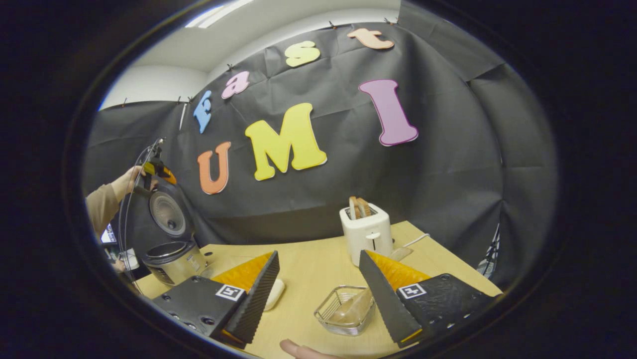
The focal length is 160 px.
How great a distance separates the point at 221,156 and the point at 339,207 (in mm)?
675

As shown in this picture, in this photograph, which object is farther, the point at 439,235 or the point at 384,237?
the point at 439,235

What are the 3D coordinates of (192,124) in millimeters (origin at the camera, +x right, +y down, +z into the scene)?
(-881, -569, 832)

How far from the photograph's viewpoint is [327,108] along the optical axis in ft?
1.853

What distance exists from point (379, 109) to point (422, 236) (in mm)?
535

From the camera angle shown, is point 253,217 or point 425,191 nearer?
point 425,191

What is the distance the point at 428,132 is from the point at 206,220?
126.1cm

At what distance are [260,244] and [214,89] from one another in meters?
1.192

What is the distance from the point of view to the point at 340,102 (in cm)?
54.5

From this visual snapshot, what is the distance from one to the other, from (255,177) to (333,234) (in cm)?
45.1

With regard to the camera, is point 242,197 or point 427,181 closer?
point 427,181

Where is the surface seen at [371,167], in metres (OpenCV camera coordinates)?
(0.201, -0.110, 0.559)

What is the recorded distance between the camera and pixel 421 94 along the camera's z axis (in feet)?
1.414

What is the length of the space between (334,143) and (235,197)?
554 mm

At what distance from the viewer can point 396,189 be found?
571mm

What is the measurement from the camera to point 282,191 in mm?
674

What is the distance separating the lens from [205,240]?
901 mm

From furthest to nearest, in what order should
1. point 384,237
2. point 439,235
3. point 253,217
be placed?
point 253,217, point 439,235, point 384,237

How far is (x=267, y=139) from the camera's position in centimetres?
66.2

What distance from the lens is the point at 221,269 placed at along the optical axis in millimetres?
523

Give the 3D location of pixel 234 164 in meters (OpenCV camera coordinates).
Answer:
(-0.403, -0.172, 0.737)

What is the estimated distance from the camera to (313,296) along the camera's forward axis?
0.326m

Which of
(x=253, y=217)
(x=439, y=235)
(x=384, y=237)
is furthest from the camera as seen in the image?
(x=253, y=217)
